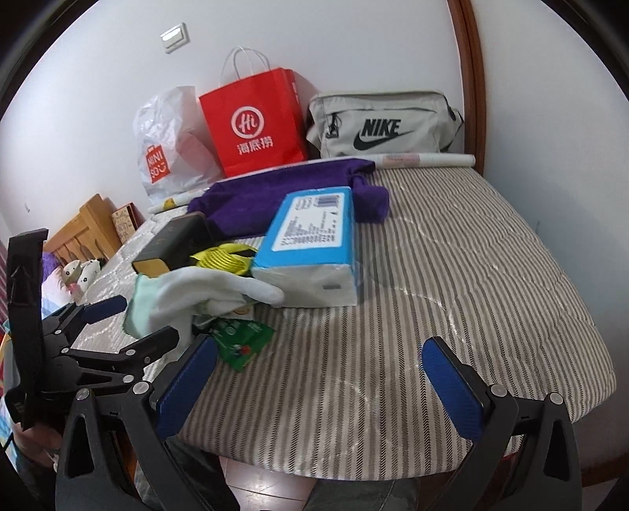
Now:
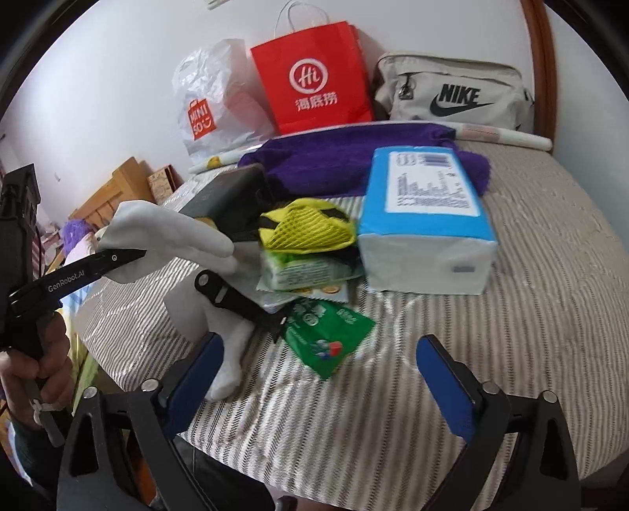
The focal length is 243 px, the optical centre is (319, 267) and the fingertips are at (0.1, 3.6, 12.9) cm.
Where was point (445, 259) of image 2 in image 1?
[314, 281]
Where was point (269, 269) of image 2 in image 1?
[196, 299]
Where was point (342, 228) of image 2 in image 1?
[241, 264]
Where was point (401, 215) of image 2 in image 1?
[283, 252]
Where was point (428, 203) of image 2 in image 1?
[305, 240]
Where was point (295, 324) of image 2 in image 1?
[219, 335]
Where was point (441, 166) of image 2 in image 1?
[329, 206]
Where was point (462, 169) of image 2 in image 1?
[350, 205]
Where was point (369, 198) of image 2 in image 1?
[265, 239]
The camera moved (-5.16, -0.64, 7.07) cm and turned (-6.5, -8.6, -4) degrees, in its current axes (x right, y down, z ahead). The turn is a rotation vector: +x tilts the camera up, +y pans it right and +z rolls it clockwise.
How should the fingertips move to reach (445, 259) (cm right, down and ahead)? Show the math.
Match in image 1: (314, 281)
Lens distortion: too large to triangulate
Depth by eye ≈ 13.8 cm
Right of the camera ≈ 7.9 cm
Down from the camera ≈ -0.5 cm
From the fingertips = (right, down, depth) - fingertips = (7.9, -0.5, 13.8) - (0.1, 3.6, 12.9) = (7.8, -4.1, 0.9) cm
Is that point where the fingertips would close? no
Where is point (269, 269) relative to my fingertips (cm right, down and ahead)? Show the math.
Match in image 1: (196, 299)
Lens distortion: too large to triangulate
Depth by eye ≈ 16.5 cm
Right of the camera = (x - centre x) * depth / focal length = (269 - 319) * 16.5 / 243 = -3.4 cm
Down from the camera = (y - centre y) * depth / focal length = (269 - 267) * 16.5 / 243 = 0.1 cm
From the fingertips = (right, down, depth) - fingertips = (-3.4, 0.1, 16.5) - (0.1, 3.6, 12.9) = (-3.5, -3.5, 3.6) cm
Is that point where the fingertips would close? no
